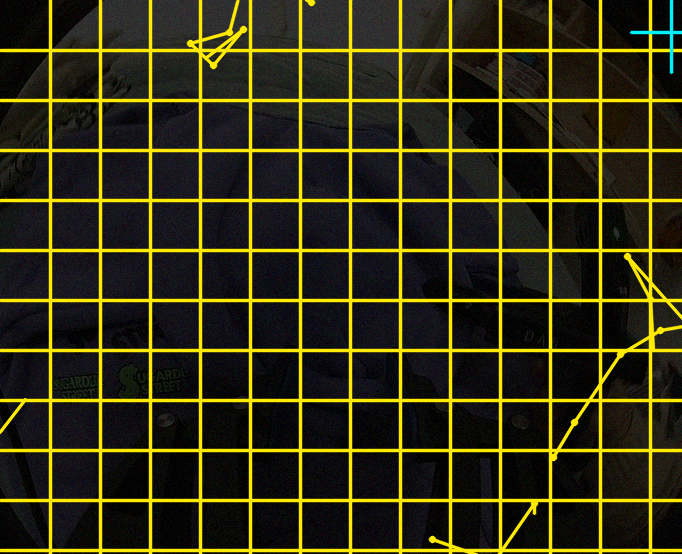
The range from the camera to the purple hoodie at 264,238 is 4.5 inches.
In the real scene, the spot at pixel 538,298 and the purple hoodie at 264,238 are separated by 8.5 inches, point to point.
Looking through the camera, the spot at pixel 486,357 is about 7.1 inches away.
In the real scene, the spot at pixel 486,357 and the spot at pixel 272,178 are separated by 7.8 inches, point to point.
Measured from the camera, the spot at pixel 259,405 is 2.9 inches away.
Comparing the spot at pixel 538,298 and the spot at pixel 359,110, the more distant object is the spot at pixel 359,110.
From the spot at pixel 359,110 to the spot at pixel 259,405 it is 18.3 inches.
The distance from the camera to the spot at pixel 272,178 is 5.2 inches.
